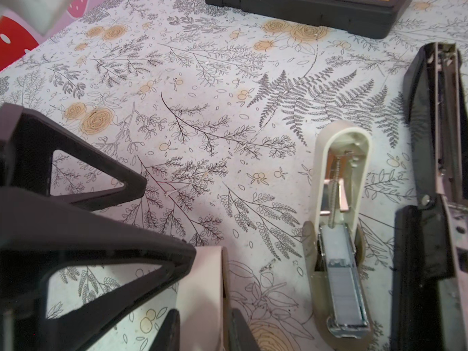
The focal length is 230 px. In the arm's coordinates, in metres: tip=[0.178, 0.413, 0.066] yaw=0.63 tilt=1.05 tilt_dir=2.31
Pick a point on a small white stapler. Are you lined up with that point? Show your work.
Small white stapler: at (333, 243)
Where the gripper would land, going straight down: (204, 324)
Gap right in the image ≈ 0.072 m
Gap up in the image ≈ 0.039 m
Image right, in the arm's axes = (cos(yaw), sin(yaw)) = (cos(0.63), sin(0.63)) = (0.808, 0.589)
Image up, in the arm's axes = (-sin(yaw), cos(yaw)) = (-0.589, 0.808)
Move = gap right · image right + gap up · image up = 0.072 · (0.808, 0.589) + 0.039 · (-0.589, 0.808) = (0.035, 0.074) m
Goal = tip + move = (0.178, 0.413) + (0.035, 0.074) = (0.213, 0.487) m
Distance to move = √(0.035² + 0.074²) = 0.082 m
Lined up (within 0.02 m)? 0.082 ≥ 0.02, so no
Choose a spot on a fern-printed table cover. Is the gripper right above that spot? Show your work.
Fern-printed table cover: at (204, 92)
Where the gripper would land, going straight down: (204, 324)
Gap right in the image ≈ -0.005 m
Gap up in the image ≈ 0.210 m
Image right, in the arm's axes = (cos(yaw), sin(yaw)) = (cos(0.63), sin(0.63)) = (0.808, 0.589)
Image up, in the arm's axes = (-sin(yaw), cos(yaw)) = (-0.589, 0.808)
Move = gap right · image right + gap up · image up = -0.005 · (0.808, 0.589) + 0.210 · (-0.589, 0.808) = (-0.128, 0.167) m
Goal = tip + move = (0.178, 0.413) + (-0.128, 0.167) = (0.050, 0.580) m
Distance to move = √((-0.128)² + 0.167²) = 0.210 m
Lined up (within 0.02 m)? 0.210 ≥ 0.02, so no
